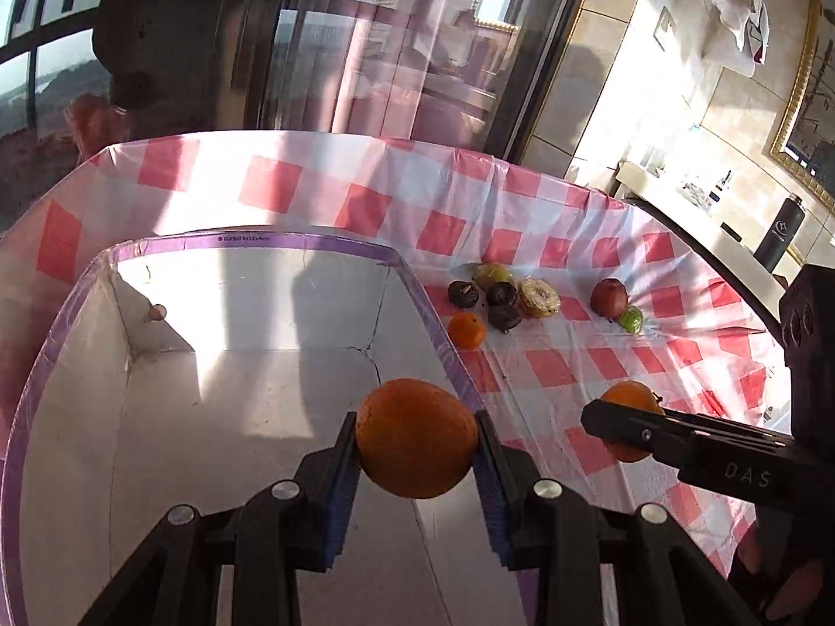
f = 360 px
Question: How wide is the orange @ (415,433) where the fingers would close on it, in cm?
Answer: about 3.8 centimeters

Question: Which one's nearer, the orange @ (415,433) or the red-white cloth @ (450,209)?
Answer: the orange

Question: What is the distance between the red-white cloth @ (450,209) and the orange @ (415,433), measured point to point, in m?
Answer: about 0.381 meters

